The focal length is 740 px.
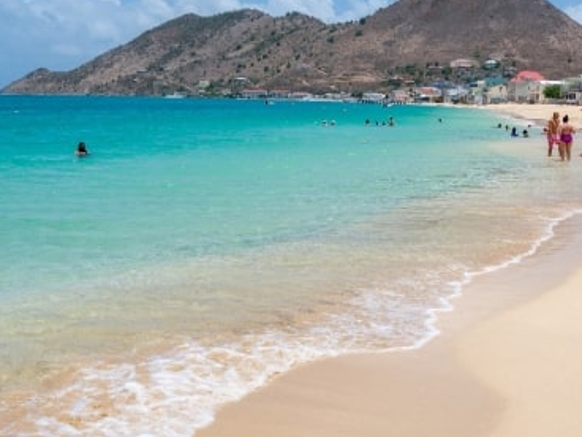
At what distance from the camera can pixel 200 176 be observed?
2403cm

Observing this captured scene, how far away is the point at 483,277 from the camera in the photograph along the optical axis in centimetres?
878

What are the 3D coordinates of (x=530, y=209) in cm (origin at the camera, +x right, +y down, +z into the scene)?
(498, -17, 1485)

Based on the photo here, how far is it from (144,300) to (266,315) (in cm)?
154

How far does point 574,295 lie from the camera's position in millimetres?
7476

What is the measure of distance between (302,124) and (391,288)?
66748 mm

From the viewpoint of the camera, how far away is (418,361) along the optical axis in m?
5.79

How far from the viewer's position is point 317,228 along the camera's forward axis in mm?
13047

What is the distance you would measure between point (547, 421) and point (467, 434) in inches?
21.0

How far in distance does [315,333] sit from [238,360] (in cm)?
92

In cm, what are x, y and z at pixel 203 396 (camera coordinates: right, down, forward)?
(-58, 125, 528)

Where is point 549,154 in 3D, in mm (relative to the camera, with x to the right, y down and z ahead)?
(10509, -2562, 29041)

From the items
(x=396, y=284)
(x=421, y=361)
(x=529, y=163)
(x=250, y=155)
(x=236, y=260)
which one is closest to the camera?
(x=421, y=361)

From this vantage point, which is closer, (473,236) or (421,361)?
(421,361)

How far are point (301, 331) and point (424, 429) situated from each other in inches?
94.8

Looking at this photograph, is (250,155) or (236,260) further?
(250,155)

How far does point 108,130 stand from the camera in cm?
5891

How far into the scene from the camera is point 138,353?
635 centimetres

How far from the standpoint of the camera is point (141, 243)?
1195 centimetres

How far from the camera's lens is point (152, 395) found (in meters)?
5.37

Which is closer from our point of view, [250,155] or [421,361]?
[421,361]

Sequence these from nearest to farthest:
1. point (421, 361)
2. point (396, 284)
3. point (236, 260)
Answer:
point (421, 361) → point (396, 284) → point (236, 260)

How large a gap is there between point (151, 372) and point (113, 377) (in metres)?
0.27
